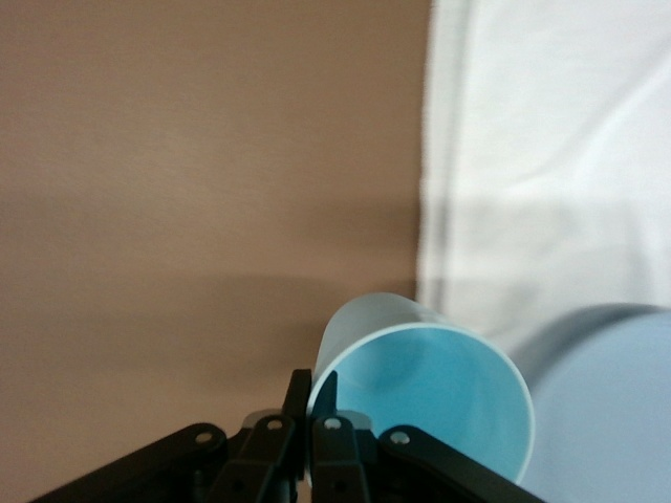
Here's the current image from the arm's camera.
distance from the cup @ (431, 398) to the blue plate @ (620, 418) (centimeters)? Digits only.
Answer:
16.2
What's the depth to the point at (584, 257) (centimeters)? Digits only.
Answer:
25.4
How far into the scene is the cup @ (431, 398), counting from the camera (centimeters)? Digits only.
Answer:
19.4
